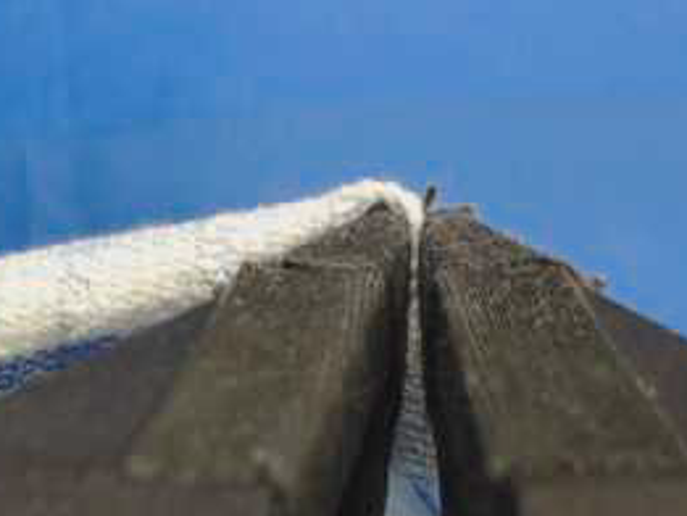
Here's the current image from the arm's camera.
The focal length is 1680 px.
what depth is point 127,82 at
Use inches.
12.1 in.
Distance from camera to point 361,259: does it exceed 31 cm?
Nope.
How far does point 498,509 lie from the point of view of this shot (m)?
0.087 m.
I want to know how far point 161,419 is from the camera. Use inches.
3.9 in.
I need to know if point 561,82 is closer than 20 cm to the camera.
Nope.
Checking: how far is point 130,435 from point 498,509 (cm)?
2.2 cm.
